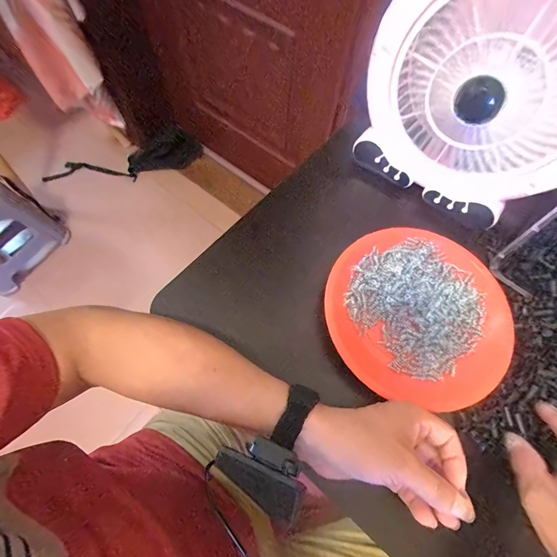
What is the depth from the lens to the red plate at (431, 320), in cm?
34.4
